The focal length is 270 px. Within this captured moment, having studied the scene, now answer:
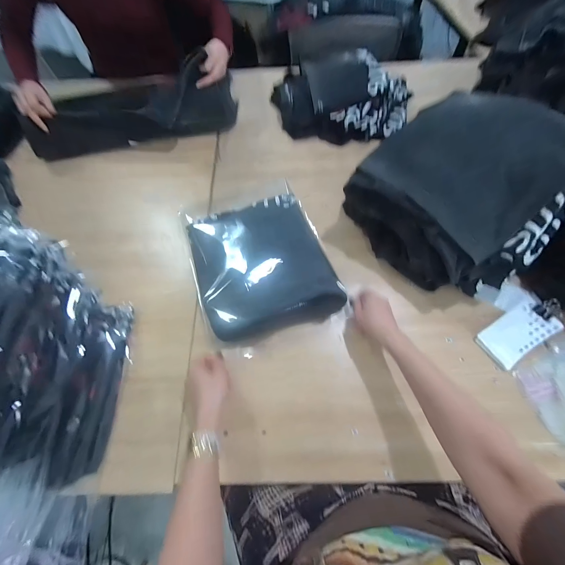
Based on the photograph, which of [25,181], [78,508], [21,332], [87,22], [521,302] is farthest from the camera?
[87,22]

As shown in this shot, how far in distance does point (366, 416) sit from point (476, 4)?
1.63m

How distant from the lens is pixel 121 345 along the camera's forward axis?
0.53m

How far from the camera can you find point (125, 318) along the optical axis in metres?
0.55

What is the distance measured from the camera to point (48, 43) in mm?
1293

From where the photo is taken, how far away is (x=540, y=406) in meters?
0.45

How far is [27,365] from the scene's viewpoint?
0.40 meters

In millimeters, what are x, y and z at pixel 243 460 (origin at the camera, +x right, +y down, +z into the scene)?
(-65, 299, 453)

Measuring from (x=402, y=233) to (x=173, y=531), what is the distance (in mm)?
553

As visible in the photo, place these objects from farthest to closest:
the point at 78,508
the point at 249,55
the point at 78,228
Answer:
the point at 249,55 > the point at 78,228 > the point at 78,508

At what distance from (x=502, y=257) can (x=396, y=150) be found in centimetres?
26.3

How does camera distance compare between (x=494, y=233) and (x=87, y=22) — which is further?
(x=87, y=22)

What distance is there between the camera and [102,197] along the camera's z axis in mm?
704

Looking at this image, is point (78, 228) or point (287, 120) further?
point (287, 120)

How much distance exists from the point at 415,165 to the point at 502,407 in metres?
0.44

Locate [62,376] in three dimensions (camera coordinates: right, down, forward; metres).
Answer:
(-0.349, 0.149, 0.431)

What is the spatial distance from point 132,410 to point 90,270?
317 mm

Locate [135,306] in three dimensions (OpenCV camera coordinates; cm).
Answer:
(-30.8, 5.0, 56.9)

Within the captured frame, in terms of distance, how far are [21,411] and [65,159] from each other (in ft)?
2.24

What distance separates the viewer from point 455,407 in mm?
348

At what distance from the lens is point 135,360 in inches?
20.85

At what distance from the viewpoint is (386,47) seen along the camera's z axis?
91.6 centimetres

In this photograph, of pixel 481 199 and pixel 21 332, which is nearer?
pixel 21 332
